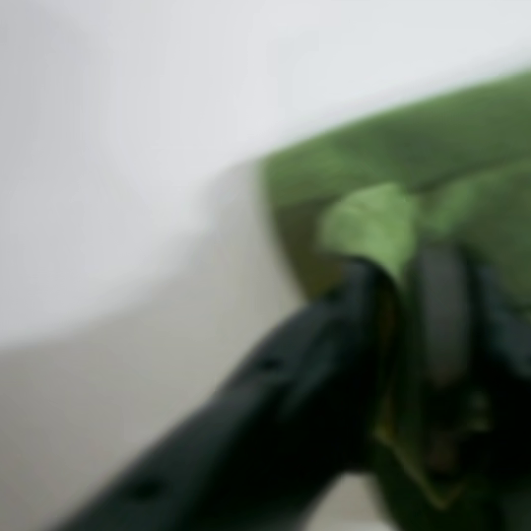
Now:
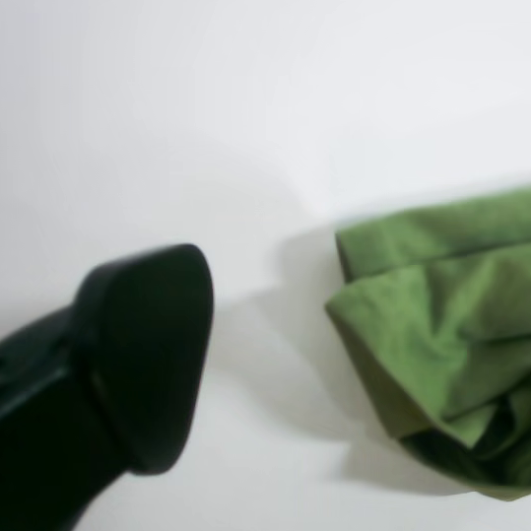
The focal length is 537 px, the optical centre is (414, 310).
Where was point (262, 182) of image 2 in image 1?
[267, 80]
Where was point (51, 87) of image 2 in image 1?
out of view
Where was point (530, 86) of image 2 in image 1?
out of view
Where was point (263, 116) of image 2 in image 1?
out of view
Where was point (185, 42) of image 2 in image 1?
out of view
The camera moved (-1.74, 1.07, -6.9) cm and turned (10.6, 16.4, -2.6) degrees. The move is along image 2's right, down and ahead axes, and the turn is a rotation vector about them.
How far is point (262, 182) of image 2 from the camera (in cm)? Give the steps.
In image 1: (267, 80)
Lens distortion: small
Without the rotation = (267, 80) rotated by (-10.6, -16.4, 2.6) degrees = (108, 160)
Parallax in x = 108 − 262 = -154 px
Pixels from centre = 108 − 414 = -306 px
Depth = (focal length × move right − pixels from centre × move ahead) / parallax = (537 × (-1.74) − (-306) × (-6.9)) / (-154) = (-934.38 − 2111.4) / (-154) = -3045.78 / (-154) = 19.8 cm
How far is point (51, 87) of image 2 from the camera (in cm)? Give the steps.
In image 1: out of view, so can't triangulate
Estimated depth ≈ 19.1 cm
